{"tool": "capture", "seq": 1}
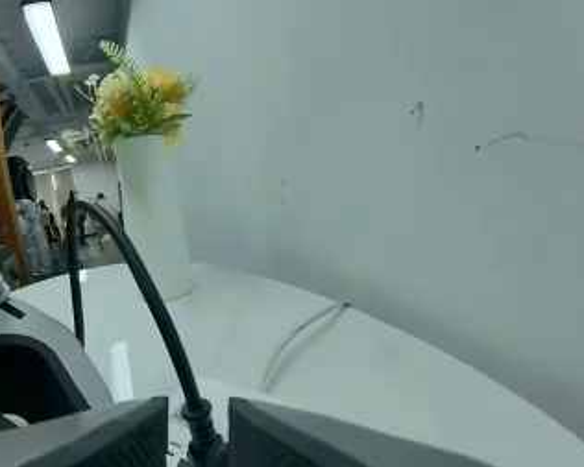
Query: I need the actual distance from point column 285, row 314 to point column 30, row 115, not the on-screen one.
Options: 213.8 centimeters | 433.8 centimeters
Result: 433.8 centimeters
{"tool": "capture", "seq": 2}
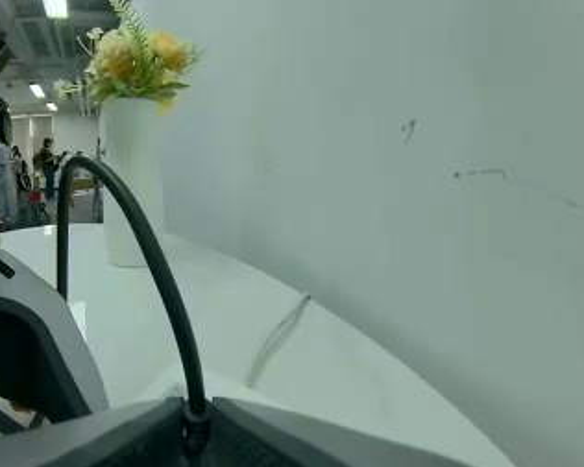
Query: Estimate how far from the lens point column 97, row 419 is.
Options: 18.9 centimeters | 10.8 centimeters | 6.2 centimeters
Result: 6.2 centimeters
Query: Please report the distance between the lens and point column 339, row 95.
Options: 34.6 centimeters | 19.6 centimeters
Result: 34.6 centimeters
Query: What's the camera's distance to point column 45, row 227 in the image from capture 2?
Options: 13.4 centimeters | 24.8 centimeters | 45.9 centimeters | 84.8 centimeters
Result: 45.9 centimeters
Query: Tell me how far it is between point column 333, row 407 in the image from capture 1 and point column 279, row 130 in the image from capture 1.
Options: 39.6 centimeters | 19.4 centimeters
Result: 39.6 centimeters
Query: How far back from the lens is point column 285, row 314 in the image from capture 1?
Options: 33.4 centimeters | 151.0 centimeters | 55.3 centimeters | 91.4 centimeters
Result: 33.4 centimeters
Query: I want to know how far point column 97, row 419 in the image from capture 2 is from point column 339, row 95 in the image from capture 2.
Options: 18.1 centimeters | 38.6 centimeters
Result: 38.6 centimeters
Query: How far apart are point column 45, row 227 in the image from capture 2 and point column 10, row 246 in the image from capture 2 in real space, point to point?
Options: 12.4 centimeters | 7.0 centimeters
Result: 12.4 centimeters
